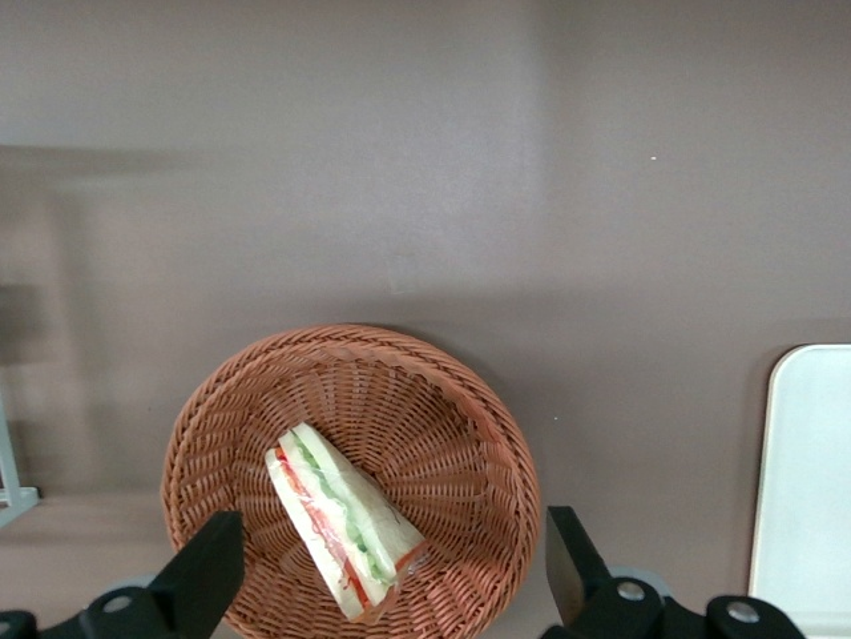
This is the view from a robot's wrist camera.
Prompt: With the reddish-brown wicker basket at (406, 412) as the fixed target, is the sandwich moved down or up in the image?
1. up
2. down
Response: 1

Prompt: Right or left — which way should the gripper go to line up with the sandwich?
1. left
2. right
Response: 1

